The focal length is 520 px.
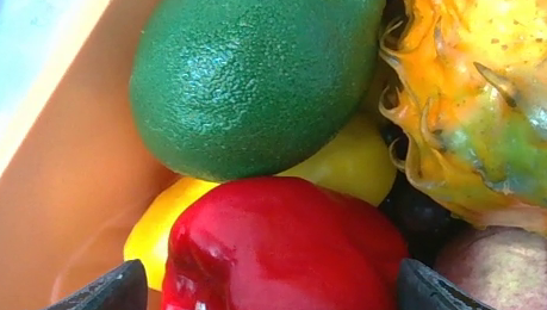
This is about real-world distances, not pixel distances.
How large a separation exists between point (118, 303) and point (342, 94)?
8.1cm

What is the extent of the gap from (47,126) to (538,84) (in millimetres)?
138

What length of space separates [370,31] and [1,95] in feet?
1.02

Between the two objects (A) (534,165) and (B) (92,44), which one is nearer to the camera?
(A) (534,165)

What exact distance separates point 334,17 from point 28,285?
0.14 meters

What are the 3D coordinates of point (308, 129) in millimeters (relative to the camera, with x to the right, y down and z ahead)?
(10, -7, 147)

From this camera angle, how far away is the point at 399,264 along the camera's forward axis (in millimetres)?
145

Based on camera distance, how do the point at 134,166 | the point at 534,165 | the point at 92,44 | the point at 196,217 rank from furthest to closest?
1. the point at 134,166
2. the point at 92,44
3. the point at 196,217
4. the point at 534,165

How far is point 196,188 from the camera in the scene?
187 mm

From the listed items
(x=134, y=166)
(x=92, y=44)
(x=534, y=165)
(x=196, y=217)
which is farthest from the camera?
(x=134, y=166)

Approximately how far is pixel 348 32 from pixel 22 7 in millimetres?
309

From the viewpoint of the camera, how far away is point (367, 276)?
13.2 cm

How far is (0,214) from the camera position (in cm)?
16.7

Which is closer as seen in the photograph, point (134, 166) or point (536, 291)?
point (536, 291)

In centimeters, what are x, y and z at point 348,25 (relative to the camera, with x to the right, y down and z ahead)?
(2.0, -3.4, 14.1)

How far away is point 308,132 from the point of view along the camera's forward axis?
148 millimetres

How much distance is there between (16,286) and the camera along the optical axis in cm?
18.1

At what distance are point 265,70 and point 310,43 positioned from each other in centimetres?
1.4

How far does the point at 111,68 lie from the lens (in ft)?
0.55

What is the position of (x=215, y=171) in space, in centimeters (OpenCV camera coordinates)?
(-1.7, 0.5, 15.3)

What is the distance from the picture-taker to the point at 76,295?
4.36 inches

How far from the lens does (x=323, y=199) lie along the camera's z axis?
14.6cm
